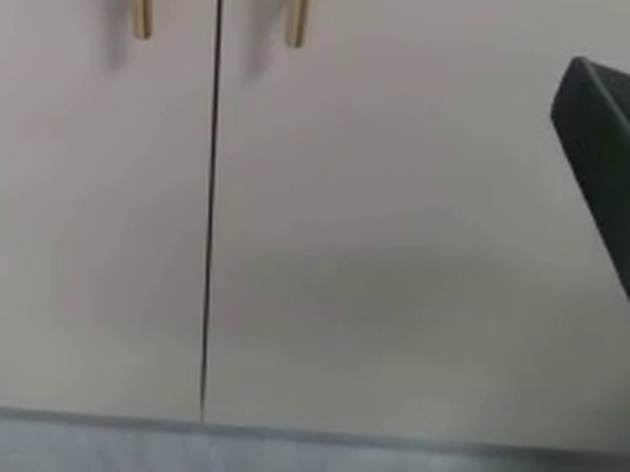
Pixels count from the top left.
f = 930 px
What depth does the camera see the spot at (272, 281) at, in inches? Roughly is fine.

25

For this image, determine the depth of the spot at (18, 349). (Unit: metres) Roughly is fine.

0.69

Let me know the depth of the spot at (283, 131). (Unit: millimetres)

530

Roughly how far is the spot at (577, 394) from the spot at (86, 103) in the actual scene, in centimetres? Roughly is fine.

45

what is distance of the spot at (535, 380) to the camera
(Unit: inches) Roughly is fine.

29

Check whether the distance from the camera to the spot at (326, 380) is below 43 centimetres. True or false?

False

